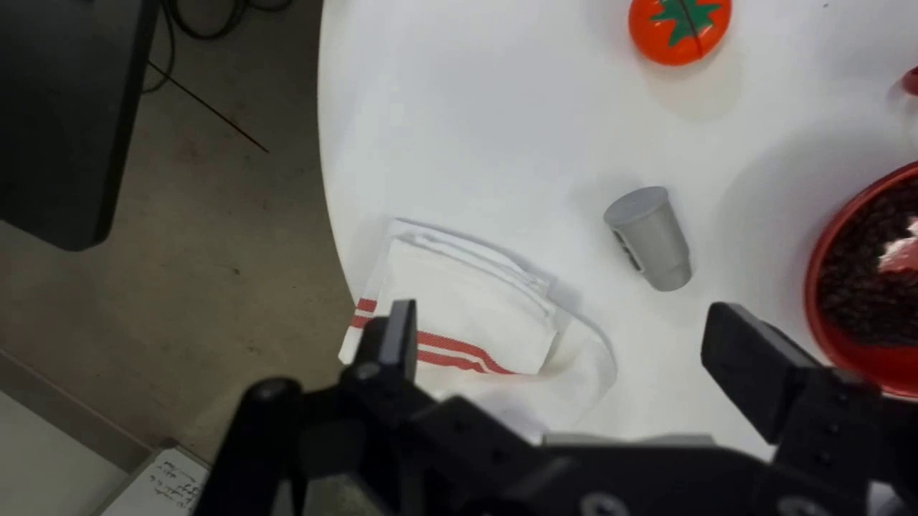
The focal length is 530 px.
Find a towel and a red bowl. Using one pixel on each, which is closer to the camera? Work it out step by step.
Towel: at (514, 355), depth ≈ 40.3 cm
Red bowl: at (887, 364), depth ≈ 34.5 cm
Compare the depths: 34.5 < 40.3
Closer to the camera: red bowl
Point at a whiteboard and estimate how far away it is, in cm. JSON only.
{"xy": [161, 493], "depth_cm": 149.1}
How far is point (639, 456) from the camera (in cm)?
9.4
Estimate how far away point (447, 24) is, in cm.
37.9
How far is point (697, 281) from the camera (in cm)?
41.0
